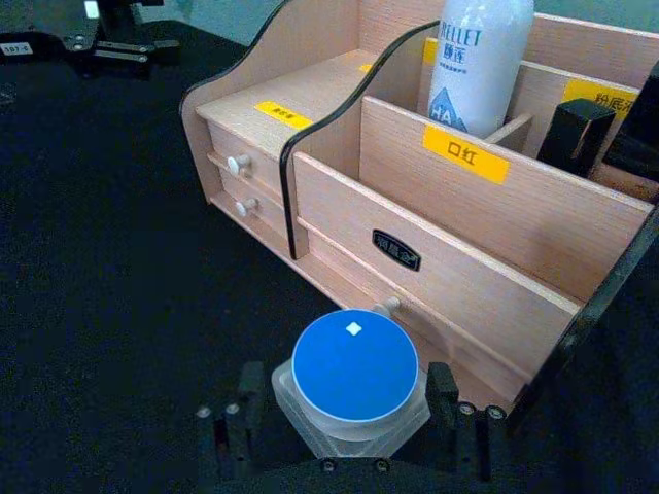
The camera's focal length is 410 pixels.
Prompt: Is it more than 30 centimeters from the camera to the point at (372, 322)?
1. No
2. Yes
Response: 1

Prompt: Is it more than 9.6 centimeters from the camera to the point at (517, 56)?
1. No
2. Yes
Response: 2

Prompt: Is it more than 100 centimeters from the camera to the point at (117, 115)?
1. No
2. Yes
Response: 1

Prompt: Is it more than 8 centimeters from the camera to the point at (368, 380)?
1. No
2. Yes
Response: 2

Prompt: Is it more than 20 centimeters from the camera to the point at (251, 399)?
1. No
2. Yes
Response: 1

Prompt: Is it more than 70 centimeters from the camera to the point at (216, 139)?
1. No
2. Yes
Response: 1

